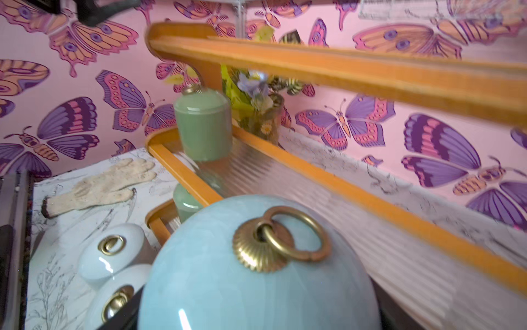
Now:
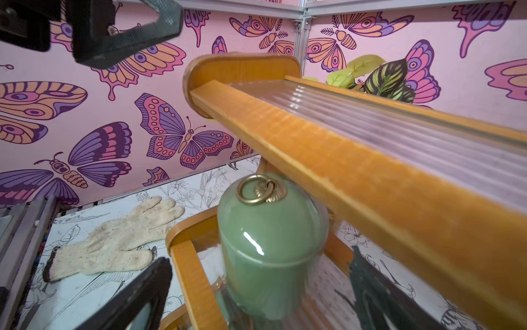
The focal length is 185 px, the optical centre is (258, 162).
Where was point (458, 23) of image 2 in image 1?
[335, 5]
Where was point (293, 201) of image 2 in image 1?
[210, 92]
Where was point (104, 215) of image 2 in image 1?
[82, 176]
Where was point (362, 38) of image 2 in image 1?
[283, 19]
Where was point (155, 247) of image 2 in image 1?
[134, 188]
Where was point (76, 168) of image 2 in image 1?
[46, 142]
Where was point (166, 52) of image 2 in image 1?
[119, 32]
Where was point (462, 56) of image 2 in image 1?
[340, 29]
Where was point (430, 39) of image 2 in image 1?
[323, 18]
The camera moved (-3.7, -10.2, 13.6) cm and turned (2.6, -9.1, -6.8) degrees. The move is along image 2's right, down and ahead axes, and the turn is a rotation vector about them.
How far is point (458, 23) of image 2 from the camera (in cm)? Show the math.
Same point in image 1: (335, 5)
Lens distortion: small, but non-square pixels can throw off triangulation
Depth: about 33.8 cm
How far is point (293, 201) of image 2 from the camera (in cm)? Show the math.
Same point in image 1: (210, 92)
Lens distortion: small, but non-square pixels can throw off triangulation
Depth: about 11.8 cm
